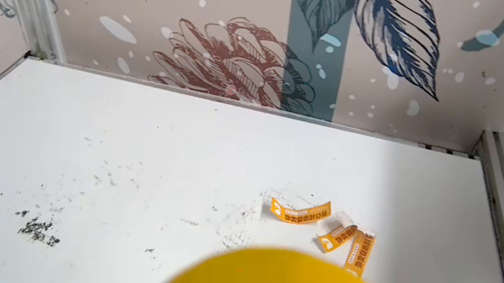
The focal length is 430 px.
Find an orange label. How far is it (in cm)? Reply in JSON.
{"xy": [308, 215], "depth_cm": 49.9}
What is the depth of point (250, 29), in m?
0.64
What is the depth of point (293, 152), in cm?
58.2
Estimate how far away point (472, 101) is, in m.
0.61
